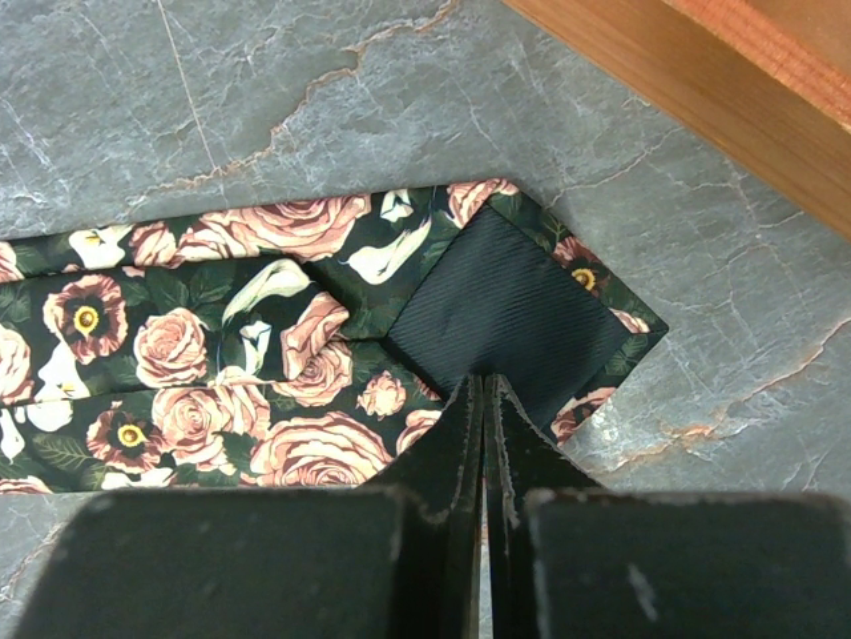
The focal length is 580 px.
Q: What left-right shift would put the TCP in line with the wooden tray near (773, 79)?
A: Right 49 mm
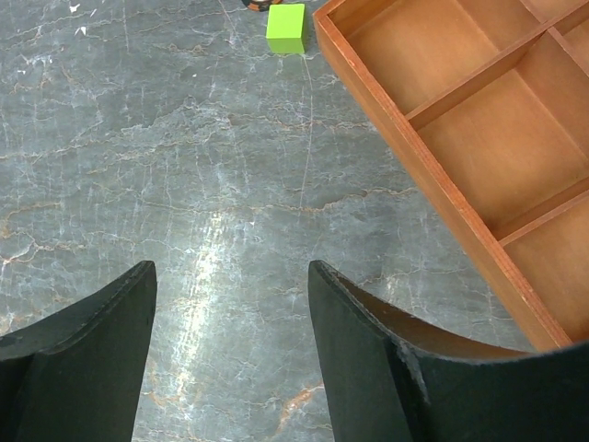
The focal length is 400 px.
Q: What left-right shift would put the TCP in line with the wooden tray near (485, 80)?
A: Right 154 mm
